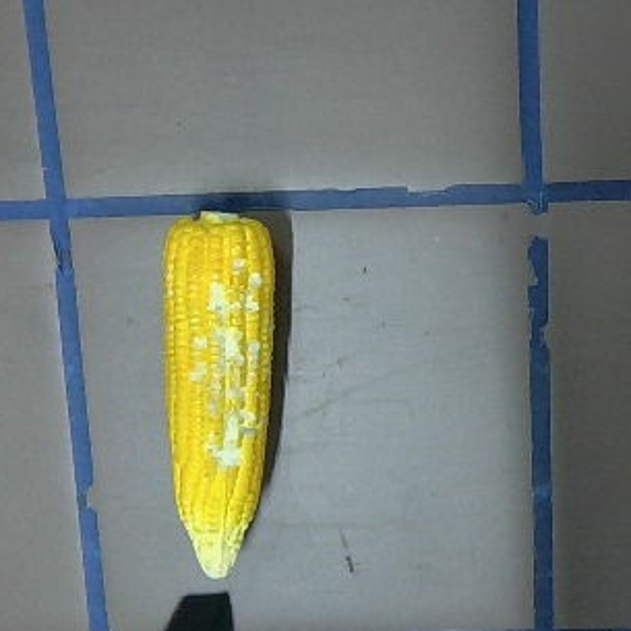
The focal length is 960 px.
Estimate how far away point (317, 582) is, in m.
0.513
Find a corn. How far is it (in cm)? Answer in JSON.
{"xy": [220, 253], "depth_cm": 44.5}
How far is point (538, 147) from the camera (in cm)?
47.0
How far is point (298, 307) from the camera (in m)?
0.488
